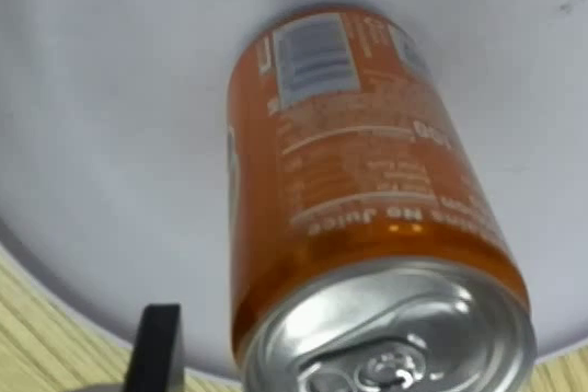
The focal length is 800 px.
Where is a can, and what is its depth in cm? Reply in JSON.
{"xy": [384, 347], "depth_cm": 14.3}
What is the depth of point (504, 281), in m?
0.14
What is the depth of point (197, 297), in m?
0.27
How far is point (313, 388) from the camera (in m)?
0.15
